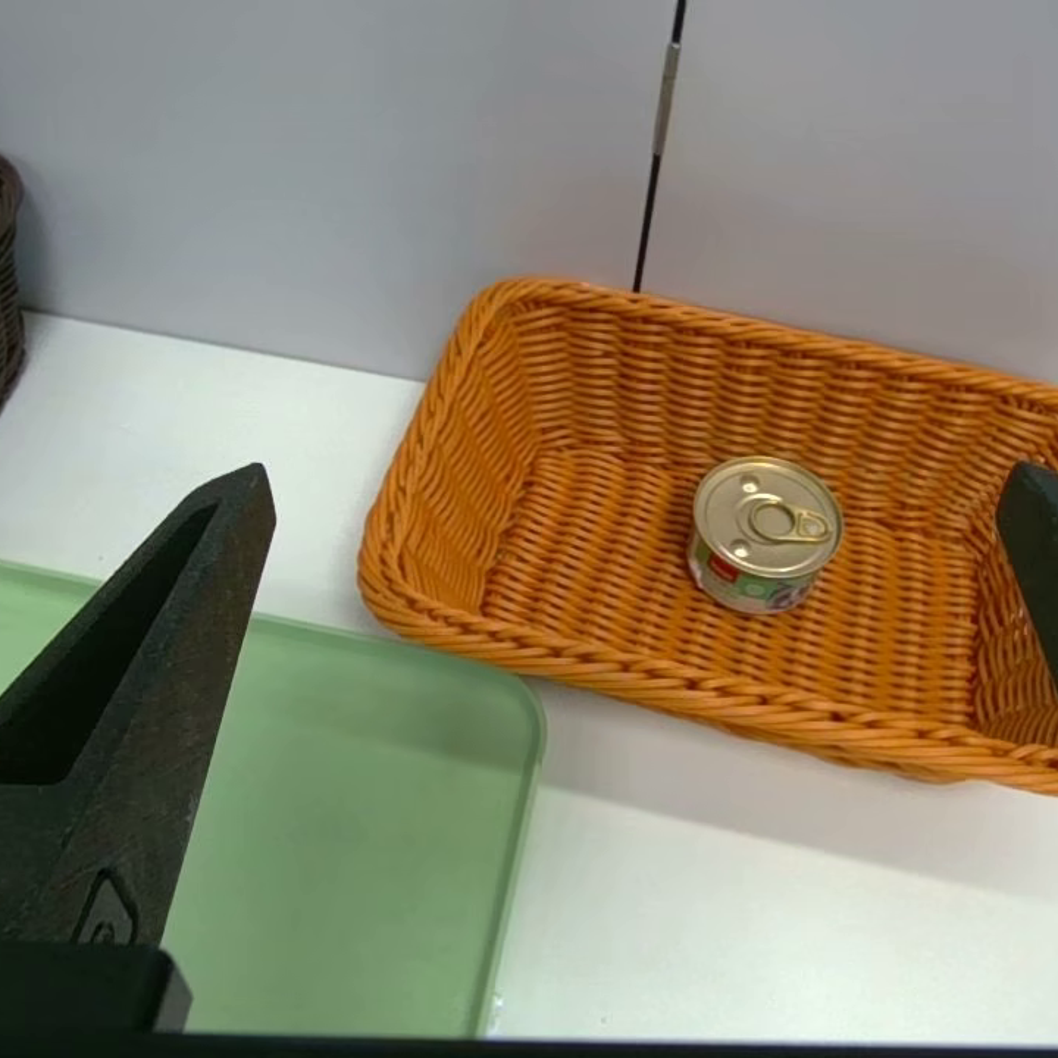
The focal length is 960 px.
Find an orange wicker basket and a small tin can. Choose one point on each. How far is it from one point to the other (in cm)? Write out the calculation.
Orange wicker basket: pixel (604, 387), depth ≈ 47.1 cm
Small tin can: pixel (767, 519), depth ≈ 43.0 cm
Gap across the image ≈ 9.7 cm
Depth gap = 47.1 - 43.0 = 4.1 cm
Straight-line distance = sqrt(gap across the image^2 + depth gap^2) = sqrt(9.7^2 + 4.1^2) = 10.5 cm
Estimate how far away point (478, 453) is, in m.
0.434
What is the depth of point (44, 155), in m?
0.459
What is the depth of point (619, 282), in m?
0.453
